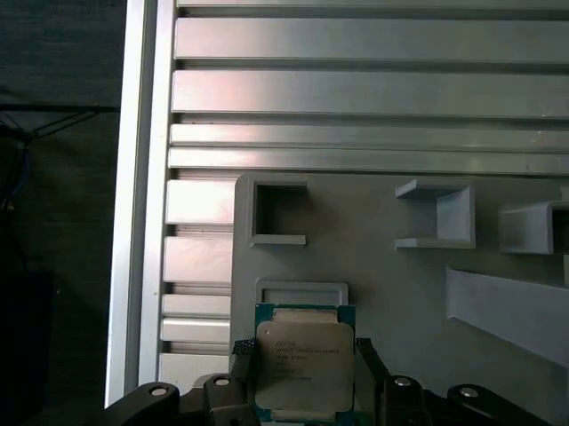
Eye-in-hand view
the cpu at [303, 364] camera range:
15.1 cm
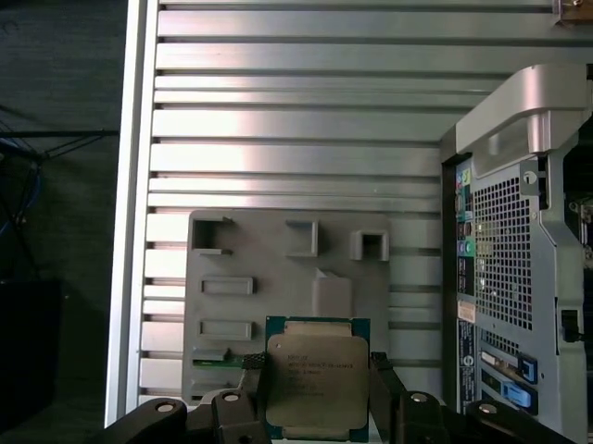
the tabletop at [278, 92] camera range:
41.6 cm
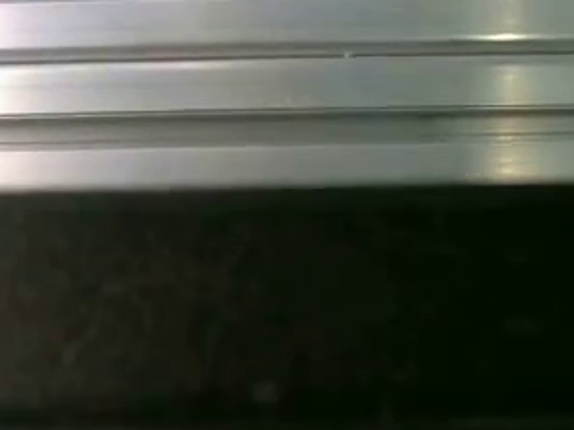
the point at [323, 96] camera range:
21.5 cm
